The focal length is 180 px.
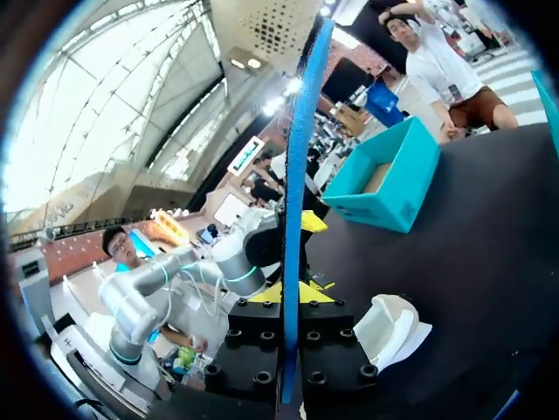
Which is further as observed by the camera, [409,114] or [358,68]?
[358,68]

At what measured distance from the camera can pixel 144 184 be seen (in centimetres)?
465.7

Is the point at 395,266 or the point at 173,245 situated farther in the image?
the point at 173,245

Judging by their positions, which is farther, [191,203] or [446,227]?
[191,203]

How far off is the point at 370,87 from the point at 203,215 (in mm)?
7291

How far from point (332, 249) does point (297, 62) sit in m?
6.962

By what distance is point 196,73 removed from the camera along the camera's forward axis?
3.811 m

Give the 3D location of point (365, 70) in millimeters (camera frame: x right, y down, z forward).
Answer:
(2528, -4958, 4473)

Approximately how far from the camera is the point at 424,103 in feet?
6.959

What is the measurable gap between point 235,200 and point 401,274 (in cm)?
709.6

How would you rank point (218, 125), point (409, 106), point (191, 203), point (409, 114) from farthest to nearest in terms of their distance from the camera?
point (191, 203) → point (218, 125) → point (409, 106) → point (409, 114)

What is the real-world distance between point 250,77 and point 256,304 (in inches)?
288.32

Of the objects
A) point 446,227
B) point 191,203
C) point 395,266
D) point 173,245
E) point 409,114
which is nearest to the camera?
point 446,227

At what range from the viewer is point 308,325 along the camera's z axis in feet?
0.232

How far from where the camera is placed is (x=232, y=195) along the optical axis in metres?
6.999

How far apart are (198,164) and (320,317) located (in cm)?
797.8

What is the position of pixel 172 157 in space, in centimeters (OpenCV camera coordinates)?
(-428.5, -205.8, 537.8)

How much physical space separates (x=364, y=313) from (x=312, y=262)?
41.2 centimetres

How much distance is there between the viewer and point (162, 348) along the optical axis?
1.373 meters

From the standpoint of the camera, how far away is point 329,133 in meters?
4.041

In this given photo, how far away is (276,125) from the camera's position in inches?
260.88

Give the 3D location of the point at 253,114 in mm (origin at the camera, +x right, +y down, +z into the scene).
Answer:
(-1522, -4042, 6472)

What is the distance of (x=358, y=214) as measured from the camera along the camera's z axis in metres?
0.545
